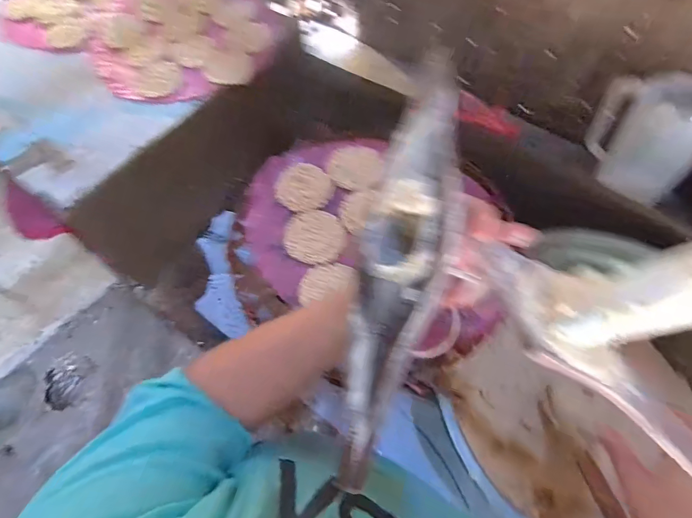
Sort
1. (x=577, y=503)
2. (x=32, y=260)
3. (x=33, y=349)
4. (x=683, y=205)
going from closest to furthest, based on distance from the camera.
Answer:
(x=577, y=503) → (x=683, y=205) → (x=32, y=260) → (x=33, y=349)

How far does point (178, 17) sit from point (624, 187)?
0.85 meters

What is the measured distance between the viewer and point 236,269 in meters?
0.52

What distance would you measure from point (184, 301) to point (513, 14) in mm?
786

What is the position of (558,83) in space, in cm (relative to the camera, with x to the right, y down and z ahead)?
(38.9, -32.1, 70.8)

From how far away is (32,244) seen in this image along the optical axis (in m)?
1.24

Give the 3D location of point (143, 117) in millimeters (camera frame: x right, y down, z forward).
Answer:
(-378, -265, 722)

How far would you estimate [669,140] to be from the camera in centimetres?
59.7

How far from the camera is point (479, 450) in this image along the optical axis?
559 millimetres

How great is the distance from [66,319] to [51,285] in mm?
160

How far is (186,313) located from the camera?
0.74 meters

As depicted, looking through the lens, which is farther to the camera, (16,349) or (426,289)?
(16,349)

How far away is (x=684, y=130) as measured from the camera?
577 mm

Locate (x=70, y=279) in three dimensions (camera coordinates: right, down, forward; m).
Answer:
(-0.992, 0.076, 1.398)

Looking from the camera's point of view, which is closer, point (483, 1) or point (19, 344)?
point (483, 1)

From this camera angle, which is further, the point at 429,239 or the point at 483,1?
the point at 483,1

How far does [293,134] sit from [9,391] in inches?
56.17

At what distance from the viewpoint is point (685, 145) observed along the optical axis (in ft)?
1.90

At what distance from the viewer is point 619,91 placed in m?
0.58

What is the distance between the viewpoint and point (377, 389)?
21.2 cm

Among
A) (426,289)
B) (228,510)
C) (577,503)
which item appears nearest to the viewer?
(426,289)

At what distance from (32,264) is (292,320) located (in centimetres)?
135.3

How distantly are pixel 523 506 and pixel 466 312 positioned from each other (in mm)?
252
